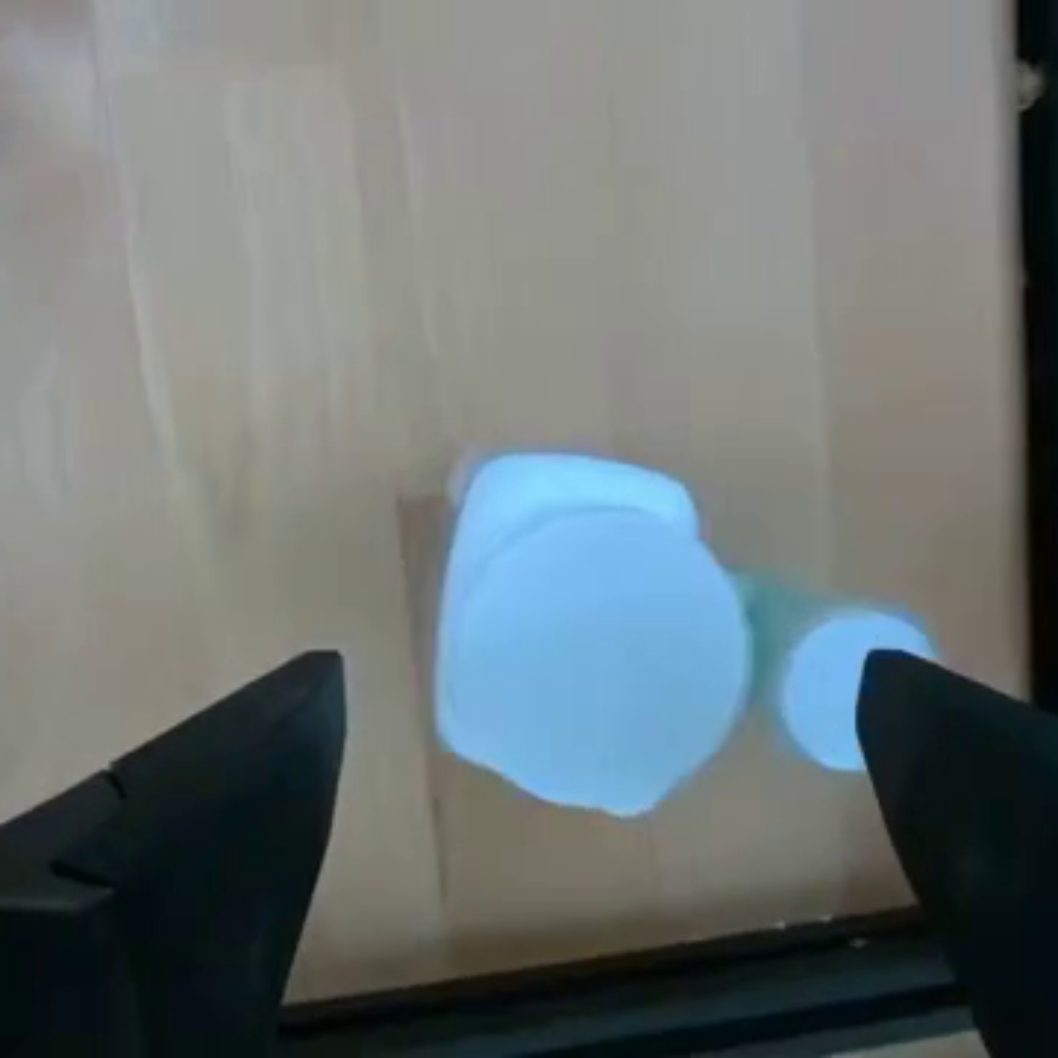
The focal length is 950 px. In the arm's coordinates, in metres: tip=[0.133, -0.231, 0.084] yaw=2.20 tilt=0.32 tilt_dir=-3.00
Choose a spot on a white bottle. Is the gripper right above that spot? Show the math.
White bottle: at (586, 636)
Going straight down, the gripper lands at: (577, 682)
Gap right in the image ≈ 0.001 m
Gap up in the image ≈ 0.006 m
Image right, in the arm's axes = (cos(yaw), sin(yaw)) = (cos(2.20), sin(2.20)) = (-0.589, 0.808)
Image up, in the arm's axes = (-sin(yaw), cos(yaw)) = (-0.808, -0.589)
Move = gap right × image right + gap up × image up = 0.001 × (-0.589, 0.808) + 0.006 × (-0.808, -0.589) = (-0.005, -0.003) m
Goal = tip + move = (0.133, -0.231) + (-0.005, -0.003) = (0.128, -0.234) m
Distance to move = √((-0.005)² + (-0.003)²) = 0.006 m
Lined up (within 0.02 m)? 0.006 < 0.02, so yes
